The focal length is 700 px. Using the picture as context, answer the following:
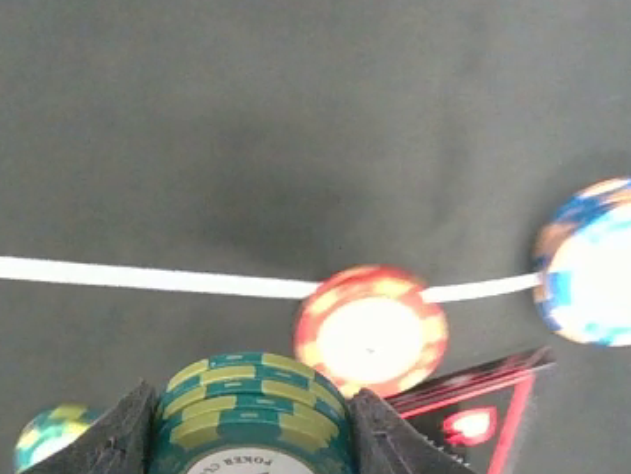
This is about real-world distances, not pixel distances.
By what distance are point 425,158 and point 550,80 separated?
3.5 cm

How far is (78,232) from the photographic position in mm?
198

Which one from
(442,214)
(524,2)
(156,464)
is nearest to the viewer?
(156,464)

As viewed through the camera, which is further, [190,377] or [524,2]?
[524,2]

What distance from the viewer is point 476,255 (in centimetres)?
19.8

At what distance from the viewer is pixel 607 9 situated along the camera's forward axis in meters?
0.171

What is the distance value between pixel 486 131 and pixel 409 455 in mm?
104

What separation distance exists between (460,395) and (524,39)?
0.100 m

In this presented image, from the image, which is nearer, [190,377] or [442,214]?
[190,377]

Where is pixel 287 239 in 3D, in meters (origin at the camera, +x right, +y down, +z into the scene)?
(-0.008, 0.001, 0.198)

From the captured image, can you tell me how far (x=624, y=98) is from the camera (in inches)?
7.07

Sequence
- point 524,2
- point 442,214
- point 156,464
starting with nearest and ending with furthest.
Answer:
point 156,464
point 524,2
point 442,214

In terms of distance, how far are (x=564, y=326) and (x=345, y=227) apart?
0.208ft

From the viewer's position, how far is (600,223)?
6.77 inches

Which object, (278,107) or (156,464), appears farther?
(278,107)

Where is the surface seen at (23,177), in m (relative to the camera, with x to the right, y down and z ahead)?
(-0.082, -0.017, 0.191)

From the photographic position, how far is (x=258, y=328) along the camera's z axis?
0.210 meters

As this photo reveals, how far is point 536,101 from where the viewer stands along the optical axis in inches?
7.10

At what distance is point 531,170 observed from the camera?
0.188 meters

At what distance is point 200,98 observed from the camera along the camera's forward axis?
18.1cm

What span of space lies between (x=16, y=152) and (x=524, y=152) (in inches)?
5.34

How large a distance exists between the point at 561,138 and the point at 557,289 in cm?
3.8

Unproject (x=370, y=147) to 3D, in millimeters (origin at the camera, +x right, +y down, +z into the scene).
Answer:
(14, -23, 186)
